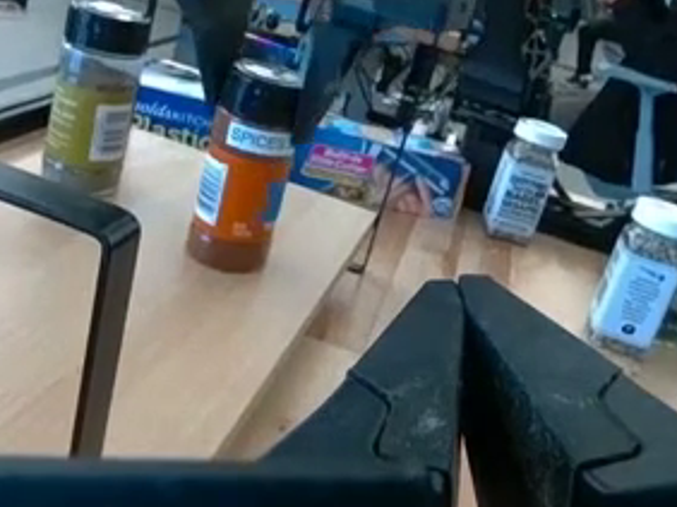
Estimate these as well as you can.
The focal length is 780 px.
Operator: A person stands in front of the camera, facing it. Which of their hands, right or left, is farther from the white-lidded jar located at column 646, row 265?
Robot: right
Operator: If the image were mistakenly rotated 180 degrees, which side of centre would the white-lidded jar land on, left or right?
Robot: left
